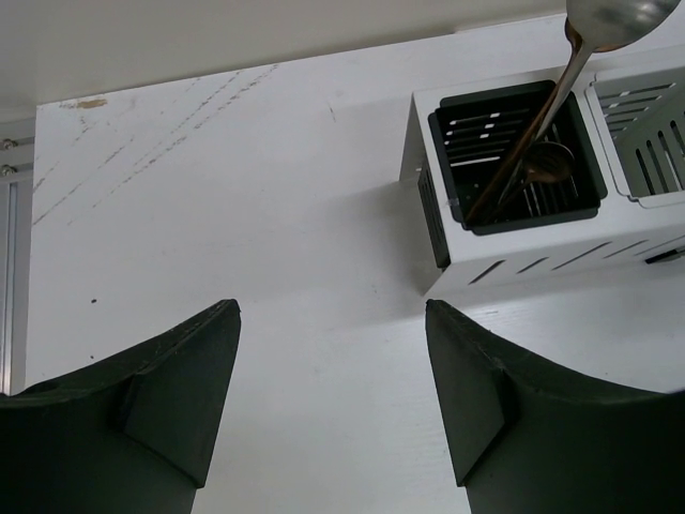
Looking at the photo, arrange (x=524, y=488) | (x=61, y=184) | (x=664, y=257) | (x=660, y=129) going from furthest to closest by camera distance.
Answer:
(x=61, y=184) > (x=664, y=257) > (x=660, y=129) > (x=524, y=488)

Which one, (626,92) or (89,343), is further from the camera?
(89,343)

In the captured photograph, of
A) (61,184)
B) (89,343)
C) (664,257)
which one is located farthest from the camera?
(61,184)

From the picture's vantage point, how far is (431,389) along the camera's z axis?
33.0 centimetres

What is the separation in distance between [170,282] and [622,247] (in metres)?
0.344

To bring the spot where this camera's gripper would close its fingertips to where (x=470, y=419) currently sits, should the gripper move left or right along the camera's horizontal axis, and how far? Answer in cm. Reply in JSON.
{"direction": "right", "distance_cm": 3.5}

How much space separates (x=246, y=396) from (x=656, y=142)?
361mm

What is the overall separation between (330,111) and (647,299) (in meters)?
0.317

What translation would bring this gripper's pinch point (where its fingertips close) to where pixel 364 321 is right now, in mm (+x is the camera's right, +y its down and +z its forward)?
(21, 32, 196)

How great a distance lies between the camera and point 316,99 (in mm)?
400

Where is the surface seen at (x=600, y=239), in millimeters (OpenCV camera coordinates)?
(138, -13, 225)

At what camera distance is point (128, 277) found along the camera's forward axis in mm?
367

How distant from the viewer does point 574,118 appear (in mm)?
235

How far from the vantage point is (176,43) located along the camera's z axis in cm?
37.4

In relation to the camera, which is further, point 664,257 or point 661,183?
point 664,257

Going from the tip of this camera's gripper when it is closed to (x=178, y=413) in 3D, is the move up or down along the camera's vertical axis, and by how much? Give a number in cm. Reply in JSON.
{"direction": "down", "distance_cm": 1.9}

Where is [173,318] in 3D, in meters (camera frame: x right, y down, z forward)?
(-0.146, 0.047, 0.356)

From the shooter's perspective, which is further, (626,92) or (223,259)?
(223,259)

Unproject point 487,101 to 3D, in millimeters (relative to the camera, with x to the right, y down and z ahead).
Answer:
(83, -95, 245)

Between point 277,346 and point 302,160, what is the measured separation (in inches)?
6.64

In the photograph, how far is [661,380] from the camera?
1.052 feet

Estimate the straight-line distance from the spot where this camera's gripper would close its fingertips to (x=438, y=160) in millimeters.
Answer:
128

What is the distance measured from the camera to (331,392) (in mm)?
334

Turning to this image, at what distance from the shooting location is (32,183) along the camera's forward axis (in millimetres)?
404

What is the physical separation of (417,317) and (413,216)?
87 mm

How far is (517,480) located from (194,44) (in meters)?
0.423

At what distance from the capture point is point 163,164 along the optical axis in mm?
392
